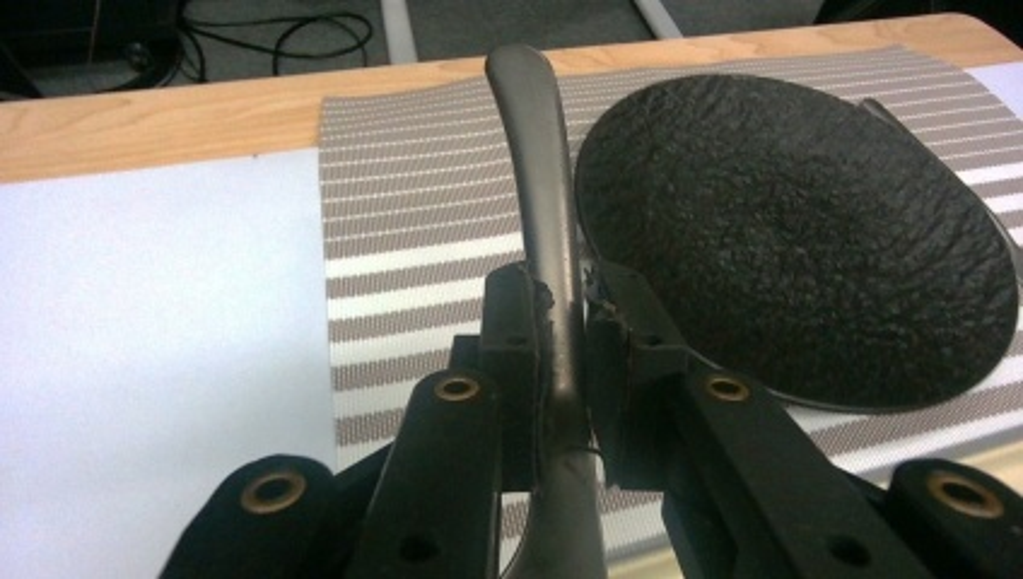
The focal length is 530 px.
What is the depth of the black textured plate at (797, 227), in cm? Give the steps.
Real span ≈ 20.6 cm
Opposite edges: (643, 90), (962, 392)
Apparent span = sqrt((962 - 643)^2 + (392 - 90)^2) = 439 px
Distance from the camera = focal length * real span / apparent span = 530 * 20.6 / 439 = 24.9 cm
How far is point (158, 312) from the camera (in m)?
0.226
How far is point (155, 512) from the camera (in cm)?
18.3
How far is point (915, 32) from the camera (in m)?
0.434
